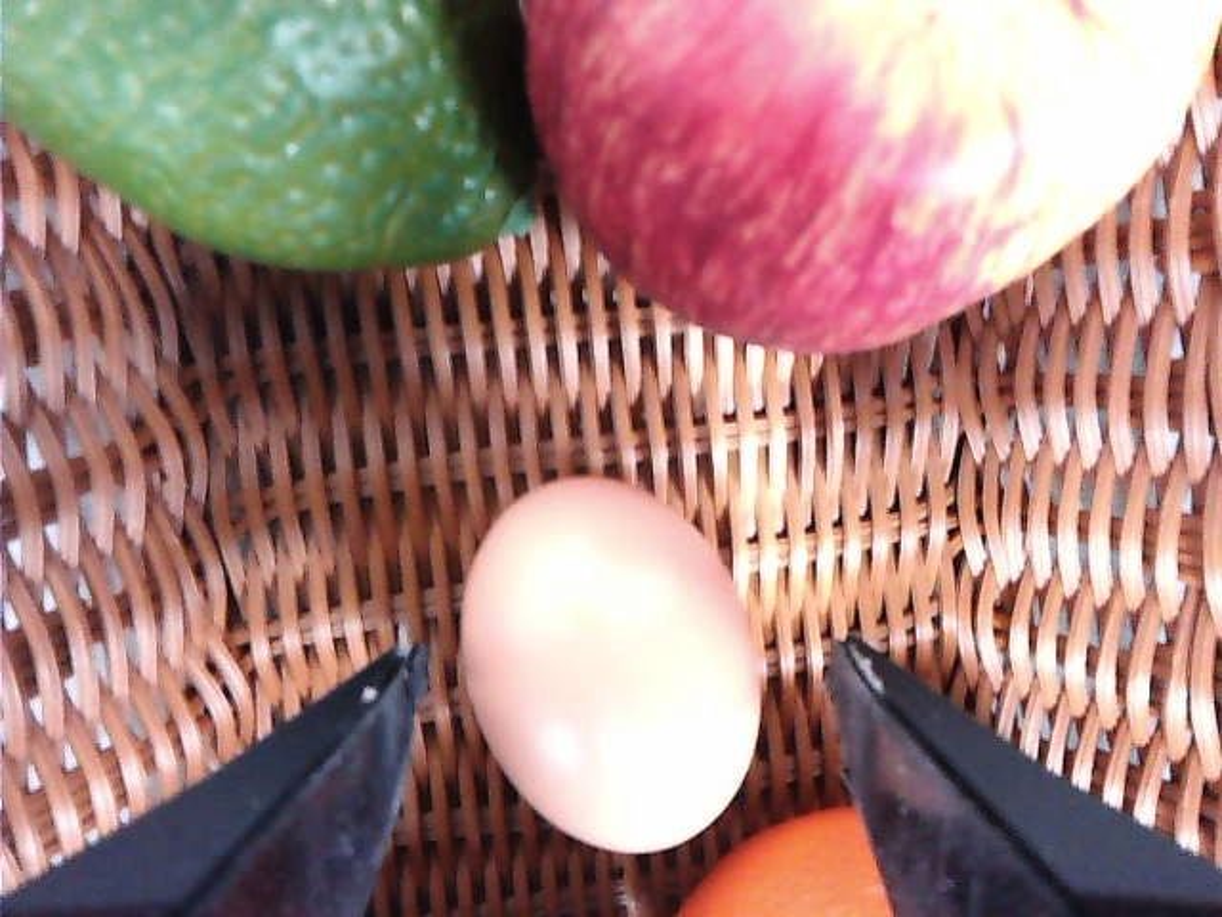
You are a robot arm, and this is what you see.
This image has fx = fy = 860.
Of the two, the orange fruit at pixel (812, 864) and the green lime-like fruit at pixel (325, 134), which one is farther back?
orange fruit
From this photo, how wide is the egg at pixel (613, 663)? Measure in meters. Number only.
0.041
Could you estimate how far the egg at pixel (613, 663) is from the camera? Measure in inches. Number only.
4.5
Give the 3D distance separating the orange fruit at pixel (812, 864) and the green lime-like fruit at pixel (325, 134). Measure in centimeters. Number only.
12.1
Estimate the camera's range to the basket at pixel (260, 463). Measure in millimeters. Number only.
146
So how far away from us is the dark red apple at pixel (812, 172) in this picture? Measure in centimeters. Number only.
7.5
